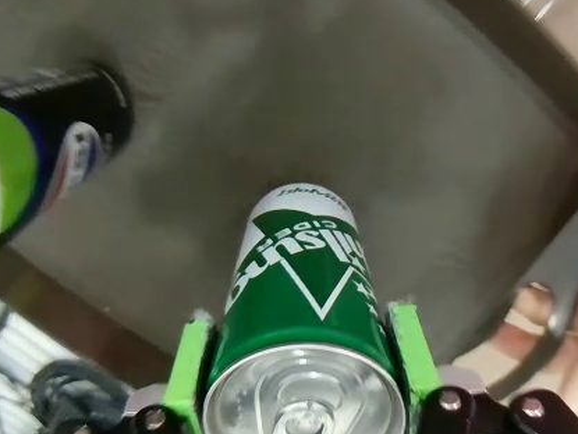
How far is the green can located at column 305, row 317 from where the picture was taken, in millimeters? About 118 mm.
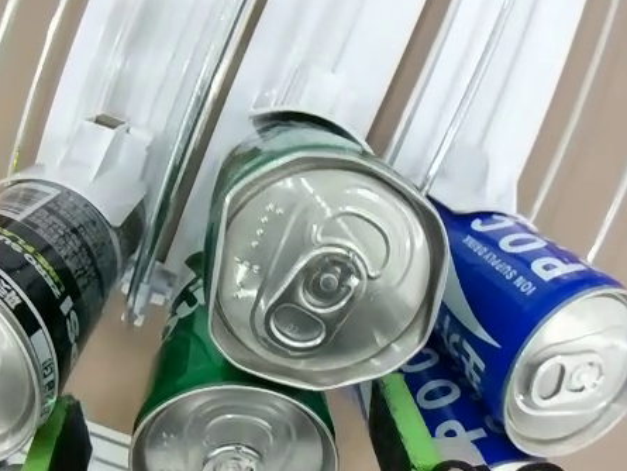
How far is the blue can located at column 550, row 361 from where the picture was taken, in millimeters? About 116 mm.
